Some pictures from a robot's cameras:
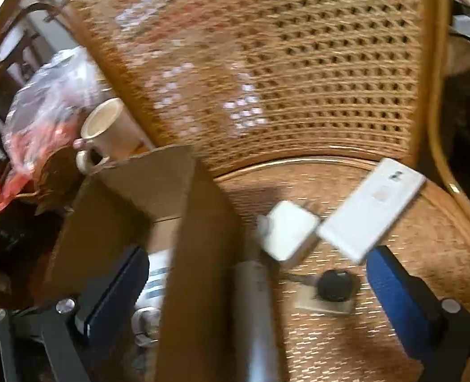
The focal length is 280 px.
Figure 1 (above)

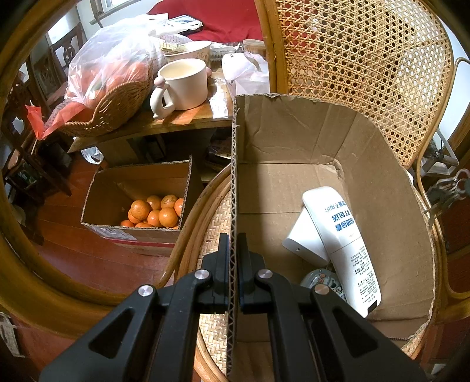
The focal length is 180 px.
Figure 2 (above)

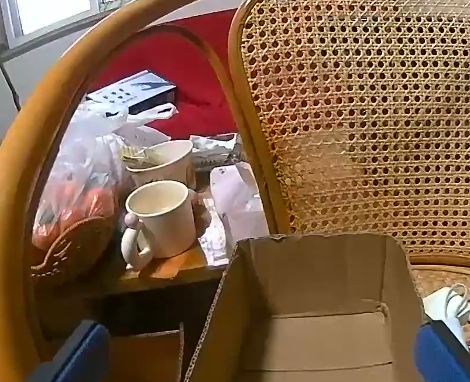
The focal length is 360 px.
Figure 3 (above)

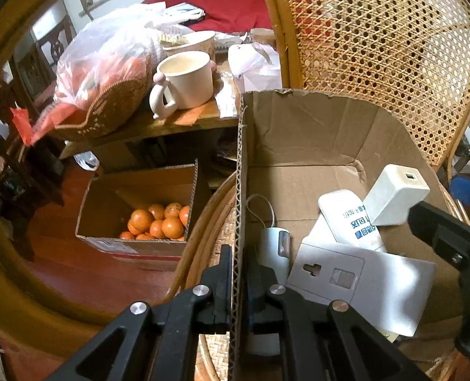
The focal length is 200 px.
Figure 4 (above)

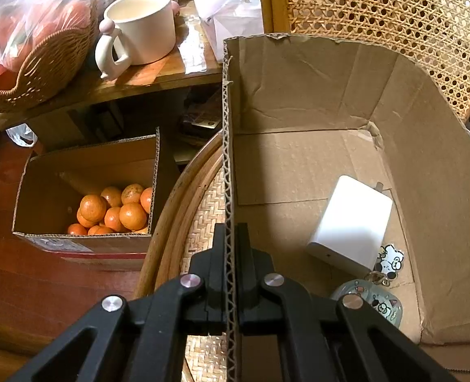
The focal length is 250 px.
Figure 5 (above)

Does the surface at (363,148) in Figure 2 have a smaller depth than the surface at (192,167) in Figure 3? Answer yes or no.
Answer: yes
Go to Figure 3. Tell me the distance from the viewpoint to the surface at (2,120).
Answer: 2048 mm
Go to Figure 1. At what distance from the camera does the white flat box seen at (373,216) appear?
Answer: 218 mm
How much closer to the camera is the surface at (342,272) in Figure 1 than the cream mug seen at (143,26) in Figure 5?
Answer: 50 mm
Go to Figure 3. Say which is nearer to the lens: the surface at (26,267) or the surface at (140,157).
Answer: the surface at (26,267)
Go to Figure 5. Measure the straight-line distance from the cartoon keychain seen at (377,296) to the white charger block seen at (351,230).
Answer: 51 mm
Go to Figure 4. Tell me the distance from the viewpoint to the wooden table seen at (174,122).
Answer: 339 mm
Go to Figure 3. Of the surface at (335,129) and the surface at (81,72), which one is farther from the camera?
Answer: the surface at (335,129)
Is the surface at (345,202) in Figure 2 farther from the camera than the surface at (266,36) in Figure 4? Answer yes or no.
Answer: no
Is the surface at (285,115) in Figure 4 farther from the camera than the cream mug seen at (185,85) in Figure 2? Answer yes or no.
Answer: no
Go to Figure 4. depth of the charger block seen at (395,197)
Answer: 113 mm
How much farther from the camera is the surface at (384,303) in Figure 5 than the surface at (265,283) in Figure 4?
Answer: 53 mm
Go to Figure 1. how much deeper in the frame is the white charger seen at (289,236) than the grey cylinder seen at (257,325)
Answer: 40 mm
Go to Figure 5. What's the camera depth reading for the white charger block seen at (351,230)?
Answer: 162 mm
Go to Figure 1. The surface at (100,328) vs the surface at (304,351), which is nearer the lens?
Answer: the surface at (100,328)
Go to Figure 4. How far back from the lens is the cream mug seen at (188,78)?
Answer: 296 mm
